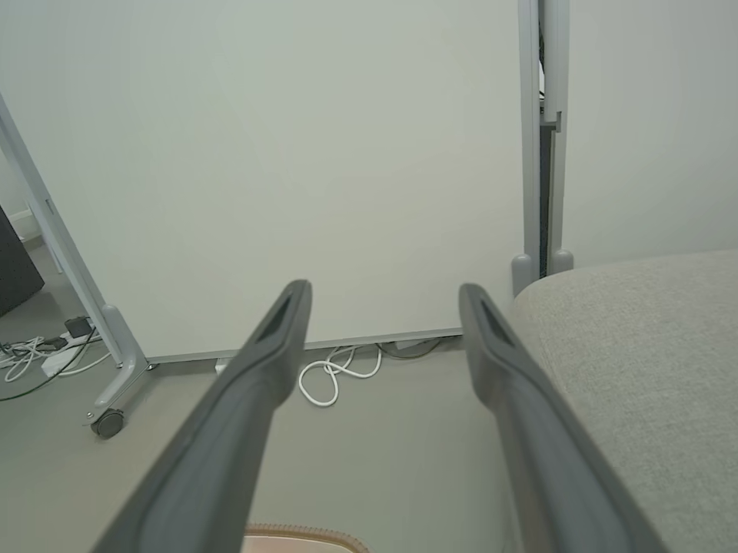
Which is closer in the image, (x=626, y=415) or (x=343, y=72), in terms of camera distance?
(x=626, y=415)

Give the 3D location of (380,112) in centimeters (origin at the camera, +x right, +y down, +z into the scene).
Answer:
(1.9, -28.4, 64.8)

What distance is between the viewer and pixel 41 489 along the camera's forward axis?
762mm

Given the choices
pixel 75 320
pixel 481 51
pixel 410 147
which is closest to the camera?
pixel 481 51

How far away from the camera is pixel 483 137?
64.4cm

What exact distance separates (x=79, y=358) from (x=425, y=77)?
131.8cm

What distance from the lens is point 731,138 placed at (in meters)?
0.582

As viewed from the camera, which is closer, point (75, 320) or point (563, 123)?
point (563, 123)

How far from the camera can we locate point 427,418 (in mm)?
731

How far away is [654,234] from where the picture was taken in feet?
2.224

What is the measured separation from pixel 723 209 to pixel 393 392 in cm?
72.5

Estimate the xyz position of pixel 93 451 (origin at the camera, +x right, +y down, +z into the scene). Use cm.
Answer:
(-60.6, 38.4, 83.4)

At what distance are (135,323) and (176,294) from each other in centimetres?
16.1

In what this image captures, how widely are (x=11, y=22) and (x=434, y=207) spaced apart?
0.832 metres

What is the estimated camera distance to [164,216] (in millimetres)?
794

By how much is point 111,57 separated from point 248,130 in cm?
26.5

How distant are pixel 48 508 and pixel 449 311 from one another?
880mm

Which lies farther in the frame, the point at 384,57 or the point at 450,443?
the point at 450,443

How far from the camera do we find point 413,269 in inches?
30.67

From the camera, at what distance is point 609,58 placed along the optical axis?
559 millimetres

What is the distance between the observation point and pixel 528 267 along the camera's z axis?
0.740 metres

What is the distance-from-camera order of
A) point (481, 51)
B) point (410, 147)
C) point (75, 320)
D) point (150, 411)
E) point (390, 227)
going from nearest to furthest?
point (481, 51), point (410, 147), point (390, 227), point (150, 411), point (75, 320)

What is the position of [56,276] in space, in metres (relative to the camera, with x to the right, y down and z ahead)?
(-1.763, 0.002, 2.154)
